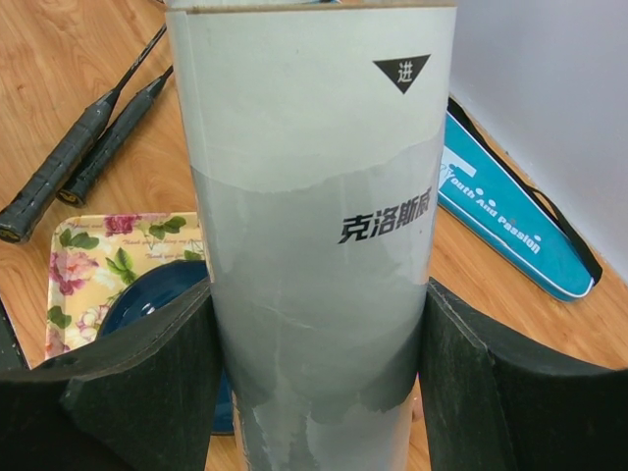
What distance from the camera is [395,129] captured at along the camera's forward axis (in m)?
0.081

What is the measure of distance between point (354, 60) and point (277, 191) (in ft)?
0.091

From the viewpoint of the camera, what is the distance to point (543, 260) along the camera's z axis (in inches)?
22.19

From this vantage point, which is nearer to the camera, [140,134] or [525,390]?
[525,390]

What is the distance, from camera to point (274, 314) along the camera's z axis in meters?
0.098

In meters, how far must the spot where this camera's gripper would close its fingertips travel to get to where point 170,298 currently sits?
0.246

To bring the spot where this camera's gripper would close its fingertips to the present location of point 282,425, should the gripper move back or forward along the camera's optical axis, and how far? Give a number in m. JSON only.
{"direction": "back", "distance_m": 0.033}

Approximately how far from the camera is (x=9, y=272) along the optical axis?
36.5 cm

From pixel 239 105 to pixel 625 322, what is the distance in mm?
695

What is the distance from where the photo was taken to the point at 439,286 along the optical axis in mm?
127

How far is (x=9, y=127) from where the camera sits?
1.434ft

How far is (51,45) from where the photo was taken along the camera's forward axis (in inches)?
20.15

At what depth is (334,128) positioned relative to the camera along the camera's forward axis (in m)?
0.076

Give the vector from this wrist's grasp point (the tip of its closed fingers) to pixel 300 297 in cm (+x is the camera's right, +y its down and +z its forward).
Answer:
(0.1, -0.3, -5.6)

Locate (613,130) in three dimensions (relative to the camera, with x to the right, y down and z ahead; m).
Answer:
(0.427, -0.149, 0.589)

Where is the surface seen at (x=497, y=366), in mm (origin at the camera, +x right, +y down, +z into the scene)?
(31, 22, 71)

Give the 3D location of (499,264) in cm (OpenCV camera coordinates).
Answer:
(25.0, 3.9, 56.2)

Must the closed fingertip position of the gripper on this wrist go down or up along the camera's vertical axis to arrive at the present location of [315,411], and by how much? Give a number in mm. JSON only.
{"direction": "down", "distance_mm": 30}

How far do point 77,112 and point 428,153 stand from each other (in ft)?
1.632

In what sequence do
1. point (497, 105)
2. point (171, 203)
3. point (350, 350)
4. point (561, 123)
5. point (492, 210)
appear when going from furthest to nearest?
point (497, 105)
point (561, 123)
point (492, 210)
point (171, 203)
point (350, 350)

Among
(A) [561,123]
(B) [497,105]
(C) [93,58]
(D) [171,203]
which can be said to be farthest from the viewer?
(B) [497,105]

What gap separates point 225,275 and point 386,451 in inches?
2.90

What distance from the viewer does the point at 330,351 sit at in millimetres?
102

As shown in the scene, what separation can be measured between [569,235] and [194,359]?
637mm

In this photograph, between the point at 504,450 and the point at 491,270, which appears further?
the point at 491,270

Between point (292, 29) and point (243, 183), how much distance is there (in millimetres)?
30

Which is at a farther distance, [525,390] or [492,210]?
[492,210]
